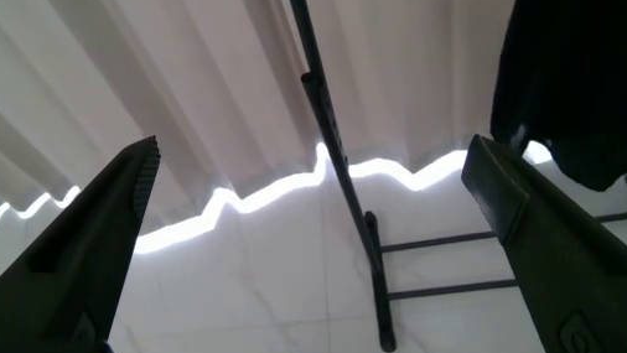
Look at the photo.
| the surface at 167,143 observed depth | 121.8 centimetres |
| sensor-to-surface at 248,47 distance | 99.9 centimetres |
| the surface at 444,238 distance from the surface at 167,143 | 85.8 centimetres |
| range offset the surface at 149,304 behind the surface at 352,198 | 40.1 centimetres |
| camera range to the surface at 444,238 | 115.3 centimetres |
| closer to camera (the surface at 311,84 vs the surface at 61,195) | The surface at 311,84 |
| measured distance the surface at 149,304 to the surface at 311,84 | 97.9 centimetres |
